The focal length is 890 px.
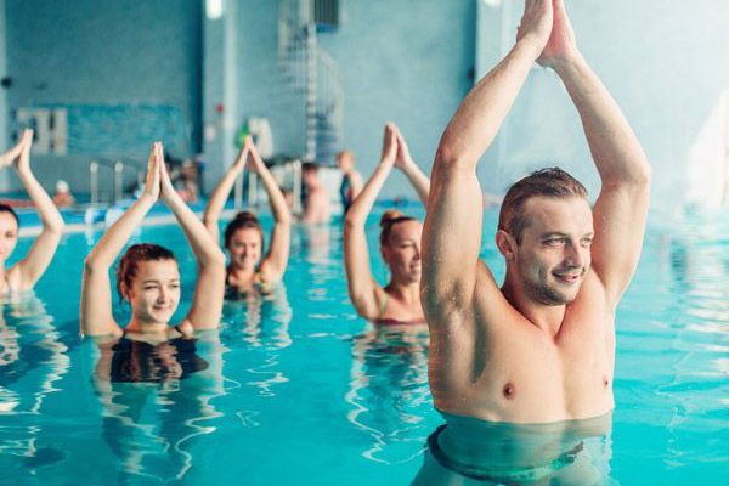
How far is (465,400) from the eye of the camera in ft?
6.93

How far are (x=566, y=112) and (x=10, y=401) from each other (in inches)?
601

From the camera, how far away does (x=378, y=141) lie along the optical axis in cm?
1731

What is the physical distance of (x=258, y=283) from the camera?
5703mm

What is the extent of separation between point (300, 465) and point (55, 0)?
701 inches

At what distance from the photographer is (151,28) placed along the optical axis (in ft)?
58.1

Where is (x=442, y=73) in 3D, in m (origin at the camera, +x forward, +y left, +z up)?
(16.59, -1.46, 3.15)

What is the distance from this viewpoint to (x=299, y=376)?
3586 mm

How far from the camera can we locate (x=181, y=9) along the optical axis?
57.2ft

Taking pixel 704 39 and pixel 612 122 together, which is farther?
pixel 704 39

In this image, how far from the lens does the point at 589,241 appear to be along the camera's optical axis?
2.02 metres

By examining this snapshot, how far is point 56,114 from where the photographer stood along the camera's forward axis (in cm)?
1830

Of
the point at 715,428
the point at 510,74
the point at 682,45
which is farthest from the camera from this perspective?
the point at 682,45

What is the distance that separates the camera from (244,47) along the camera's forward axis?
17.1m

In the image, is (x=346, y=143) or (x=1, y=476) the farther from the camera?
(x=346, y=143)

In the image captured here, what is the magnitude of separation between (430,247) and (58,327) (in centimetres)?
319

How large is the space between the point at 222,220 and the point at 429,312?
1094 centimetres

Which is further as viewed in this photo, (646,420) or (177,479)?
(646,420)

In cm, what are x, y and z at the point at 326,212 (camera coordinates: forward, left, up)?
(1128, 48, 39)

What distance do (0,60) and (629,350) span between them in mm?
17263

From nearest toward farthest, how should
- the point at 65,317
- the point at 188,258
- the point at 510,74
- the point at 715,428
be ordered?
the point at 510,74, the point at 715,428, the point at 65,317, the point at 188,258

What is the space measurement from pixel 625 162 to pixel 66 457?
1710 mm

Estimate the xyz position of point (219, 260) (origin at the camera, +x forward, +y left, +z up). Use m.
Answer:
(3.59, 0.58, -0.07)
